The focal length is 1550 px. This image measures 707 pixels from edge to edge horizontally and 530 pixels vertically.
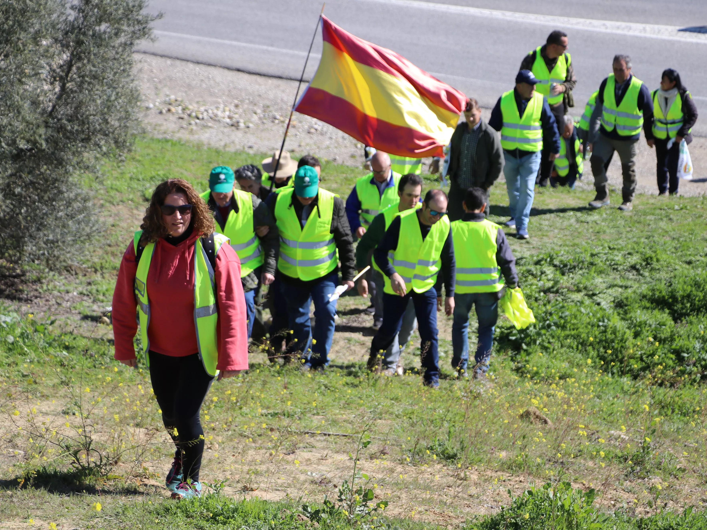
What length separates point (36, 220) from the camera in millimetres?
18429

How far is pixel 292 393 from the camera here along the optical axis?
1386 centimetres

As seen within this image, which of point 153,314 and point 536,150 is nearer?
point 153,314

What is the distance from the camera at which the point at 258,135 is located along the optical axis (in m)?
29.3

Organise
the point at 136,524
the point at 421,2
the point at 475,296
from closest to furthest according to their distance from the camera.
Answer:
1. the point at 136,524
2. the point at 475,296
3. the point at 421,2

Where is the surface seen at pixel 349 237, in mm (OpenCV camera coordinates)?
(-36, -270, 15336)

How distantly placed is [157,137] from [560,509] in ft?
64.9

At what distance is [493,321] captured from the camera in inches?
614

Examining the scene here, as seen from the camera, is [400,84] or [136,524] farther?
[400,84]

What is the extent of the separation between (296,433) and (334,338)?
5.69 meters

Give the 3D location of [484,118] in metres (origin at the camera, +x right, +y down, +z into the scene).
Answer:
(2.57, -2.88, 30.33)

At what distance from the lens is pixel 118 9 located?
18.2 m

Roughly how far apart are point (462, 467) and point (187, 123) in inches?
731

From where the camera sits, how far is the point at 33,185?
18304 mm

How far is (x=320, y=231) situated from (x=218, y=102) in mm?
16067

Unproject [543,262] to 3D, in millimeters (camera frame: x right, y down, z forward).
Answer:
(2483, -27, 20193)

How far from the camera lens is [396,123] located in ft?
51.5

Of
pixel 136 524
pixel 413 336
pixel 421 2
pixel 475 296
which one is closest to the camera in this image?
pixel 136 524

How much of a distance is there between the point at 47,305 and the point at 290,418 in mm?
6309

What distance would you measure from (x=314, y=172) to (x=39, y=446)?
477 centimetres

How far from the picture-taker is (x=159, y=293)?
8997mm

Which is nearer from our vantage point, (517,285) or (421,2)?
(517,285)

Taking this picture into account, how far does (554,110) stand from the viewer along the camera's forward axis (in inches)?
966
